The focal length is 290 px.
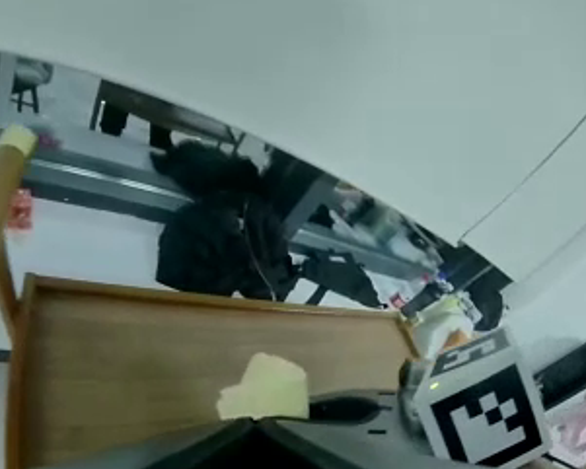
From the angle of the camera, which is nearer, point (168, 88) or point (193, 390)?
point (193, 390)

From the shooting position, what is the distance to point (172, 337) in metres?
0.285

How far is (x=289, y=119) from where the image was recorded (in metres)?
0.621

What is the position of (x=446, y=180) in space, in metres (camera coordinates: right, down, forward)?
(0.511, -0.189, 0.954)

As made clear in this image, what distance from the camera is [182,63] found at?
46.6cm

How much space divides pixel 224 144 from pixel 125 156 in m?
0.568

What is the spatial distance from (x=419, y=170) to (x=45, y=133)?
1170 mm

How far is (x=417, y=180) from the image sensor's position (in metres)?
0.904

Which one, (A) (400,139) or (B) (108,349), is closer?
(B) (108,349)

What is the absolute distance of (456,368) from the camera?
0.495ft

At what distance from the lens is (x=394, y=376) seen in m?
0.483

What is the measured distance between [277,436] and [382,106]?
731mm

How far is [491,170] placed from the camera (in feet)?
3.280

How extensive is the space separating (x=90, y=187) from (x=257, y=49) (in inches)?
20.77

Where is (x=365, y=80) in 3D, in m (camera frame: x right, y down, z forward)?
(0.159, -0.333, 0.617)

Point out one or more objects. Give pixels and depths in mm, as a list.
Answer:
- cloth (263, 390): 203 mm

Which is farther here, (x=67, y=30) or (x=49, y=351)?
(x=67, y=30)

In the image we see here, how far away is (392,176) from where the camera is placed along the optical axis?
853 mm
